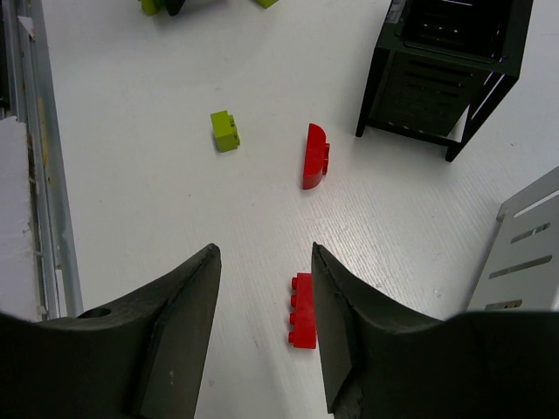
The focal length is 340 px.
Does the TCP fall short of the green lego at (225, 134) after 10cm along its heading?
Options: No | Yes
Yes
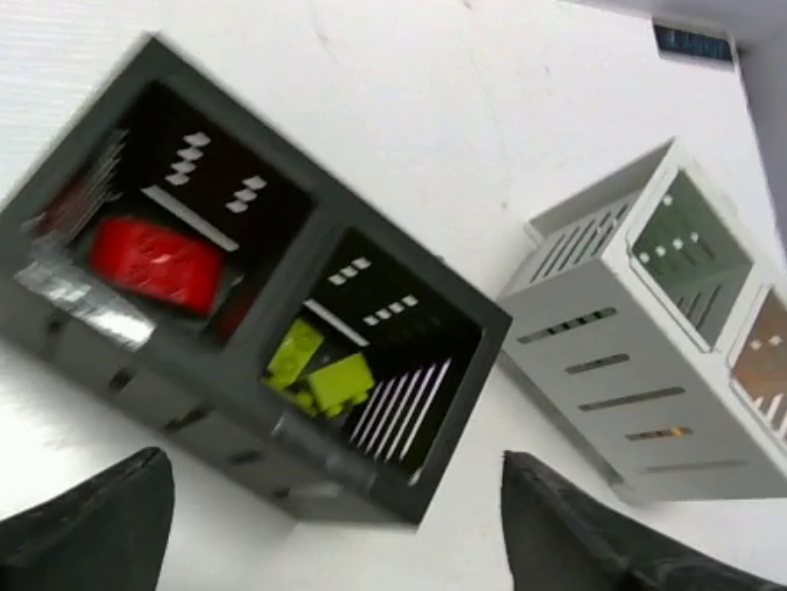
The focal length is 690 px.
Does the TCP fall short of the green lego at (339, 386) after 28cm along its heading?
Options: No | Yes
No
